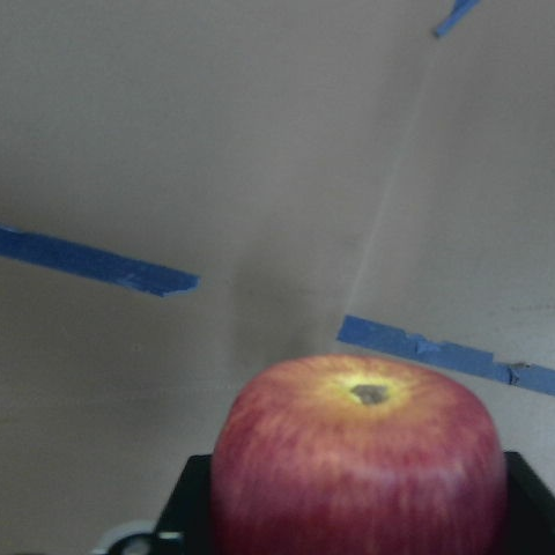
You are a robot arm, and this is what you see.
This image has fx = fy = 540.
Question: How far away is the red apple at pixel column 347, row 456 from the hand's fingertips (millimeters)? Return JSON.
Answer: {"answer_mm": 25}

